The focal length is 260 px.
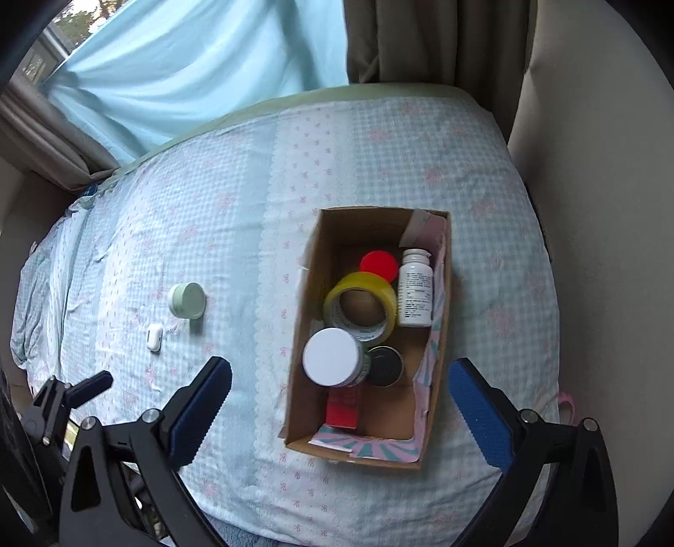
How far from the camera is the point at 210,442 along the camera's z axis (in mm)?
376

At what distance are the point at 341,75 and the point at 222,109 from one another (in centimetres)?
48.1

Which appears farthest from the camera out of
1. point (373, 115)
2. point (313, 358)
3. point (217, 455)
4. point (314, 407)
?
point (373, 115)

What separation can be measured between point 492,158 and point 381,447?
55.1 centimetres

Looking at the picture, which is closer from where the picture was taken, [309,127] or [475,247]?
[475,247]

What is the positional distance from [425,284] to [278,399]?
0.283 m

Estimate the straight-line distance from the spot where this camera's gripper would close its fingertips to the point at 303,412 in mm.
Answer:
214

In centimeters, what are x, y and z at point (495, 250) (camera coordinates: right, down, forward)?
(25.9, -6.2, 36.1)

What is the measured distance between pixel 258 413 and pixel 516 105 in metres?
0.960

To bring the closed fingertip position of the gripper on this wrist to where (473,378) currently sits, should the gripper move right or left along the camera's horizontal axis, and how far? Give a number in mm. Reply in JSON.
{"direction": "right", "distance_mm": 53}

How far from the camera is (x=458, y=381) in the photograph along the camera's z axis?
0.325 feet

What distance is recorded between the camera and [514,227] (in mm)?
367

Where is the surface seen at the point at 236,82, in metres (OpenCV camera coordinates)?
(-0.360, -0.744, 0.659)

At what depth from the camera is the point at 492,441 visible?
65 mm

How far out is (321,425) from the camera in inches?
13.18

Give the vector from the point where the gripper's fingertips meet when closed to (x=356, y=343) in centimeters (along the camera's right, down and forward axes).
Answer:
(2.1, 2.5, 15.4)

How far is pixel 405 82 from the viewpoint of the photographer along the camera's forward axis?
0.513m

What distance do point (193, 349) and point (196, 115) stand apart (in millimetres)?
944

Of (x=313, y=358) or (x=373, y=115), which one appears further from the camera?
(x=373, y=115)

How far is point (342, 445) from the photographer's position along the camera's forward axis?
279mm

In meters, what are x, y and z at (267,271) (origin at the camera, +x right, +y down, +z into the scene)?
(-0.121, -0.029, 0.441)

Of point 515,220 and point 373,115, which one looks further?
point 373,115

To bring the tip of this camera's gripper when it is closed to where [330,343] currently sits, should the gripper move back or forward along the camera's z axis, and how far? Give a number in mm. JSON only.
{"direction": "forward", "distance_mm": 161}

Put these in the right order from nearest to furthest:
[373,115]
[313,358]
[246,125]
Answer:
[313,358]
[373,115]
[246,125]

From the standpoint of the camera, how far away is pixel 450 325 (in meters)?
0.350

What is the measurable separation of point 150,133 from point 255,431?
1.272m

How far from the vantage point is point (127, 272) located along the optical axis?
0.533 metres
